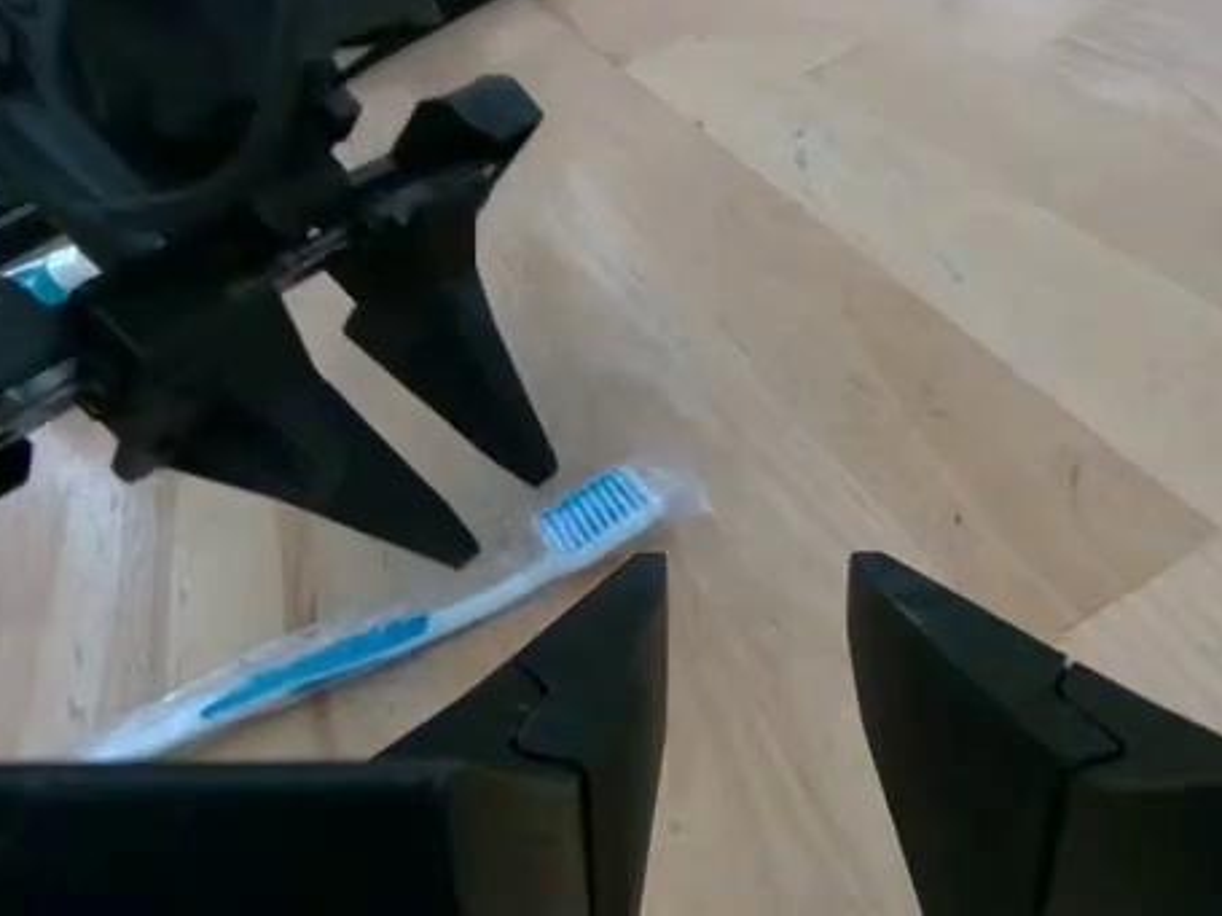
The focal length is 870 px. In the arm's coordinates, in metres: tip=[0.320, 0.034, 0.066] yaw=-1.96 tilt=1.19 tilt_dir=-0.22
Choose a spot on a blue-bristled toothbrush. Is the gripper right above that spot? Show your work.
Blue-bristled toothbrush: at (619, 503)
Where the gripper would land: (883, 804)
Offset right in the picture ~ -0.049 m
Offset up in the picture ~ 0.076 m
Picture right, in the arm's axes = (cos(yaw), sin(yaw)) = (cos(-1.96), sin(-1.96)) = (-0.379, -0.925)
Picture up, in the arm's axes = (-sin(yaw), cos(yaw)) = (0.925, -0.379)
Move = offset right * picture right + offset up * picture up = -0.049 * (-0.379, -0.925) + 0.076 * (0.925, -0.379) = (0.089, 0.017) m
New position = tip + move = (0.320, 0.034) + (0.089, 0.017) = (0.409, 0.051) m
Distance to move = sqrt(0.089**2 + 0.017**2) = 0.091 m
Lined up (within 0.02 m)? 0.091 >= 0.02, so no
